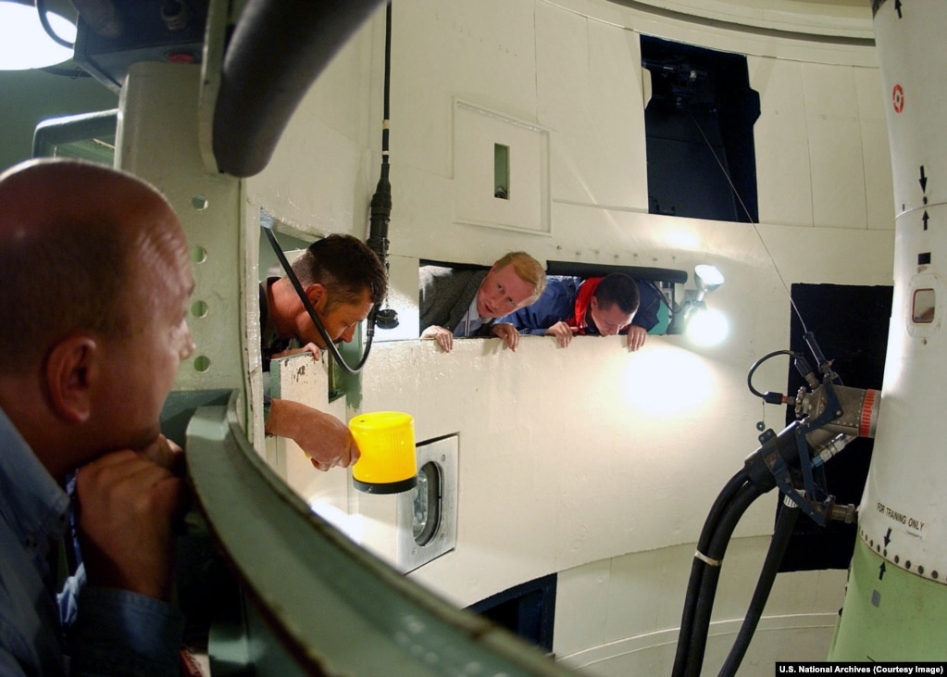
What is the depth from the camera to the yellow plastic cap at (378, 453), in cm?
101.8
